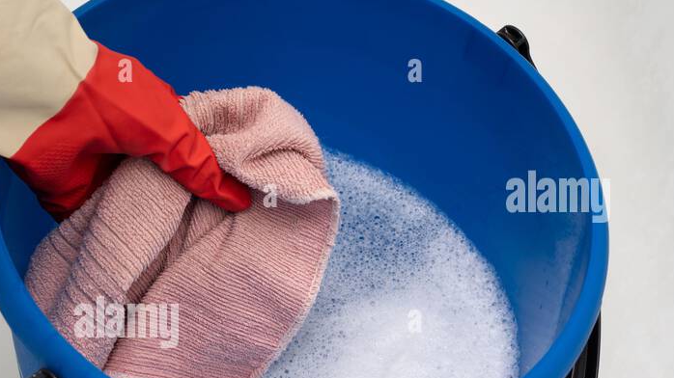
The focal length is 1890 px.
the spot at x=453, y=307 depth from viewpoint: 977 mm.
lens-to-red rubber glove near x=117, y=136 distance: 887 mm.
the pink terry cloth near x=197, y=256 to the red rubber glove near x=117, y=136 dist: 76 mm.
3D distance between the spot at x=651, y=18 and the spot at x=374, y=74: 294 mm.
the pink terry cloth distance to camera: 922 mm.
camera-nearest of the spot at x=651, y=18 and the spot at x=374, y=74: The spot at x=374, y=74.
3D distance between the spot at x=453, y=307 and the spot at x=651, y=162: 278 mm.
